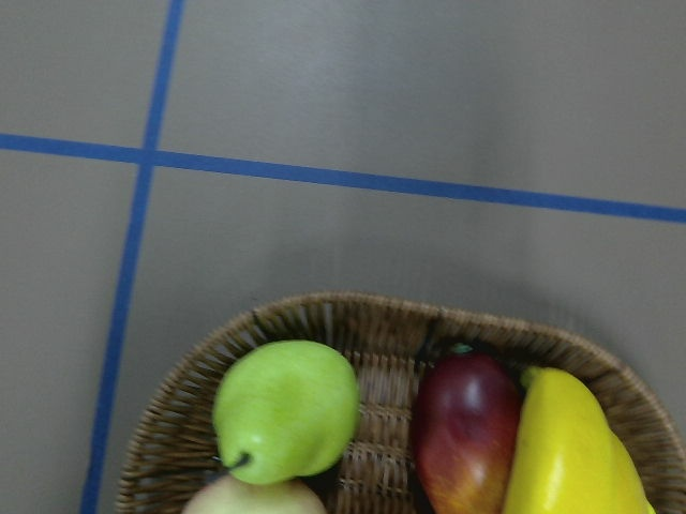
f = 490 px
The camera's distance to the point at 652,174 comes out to 33.1 centimeters.
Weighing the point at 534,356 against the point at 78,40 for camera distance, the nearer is the point at 534,356.
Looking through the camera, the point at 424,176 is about 32.6 centimeters away.
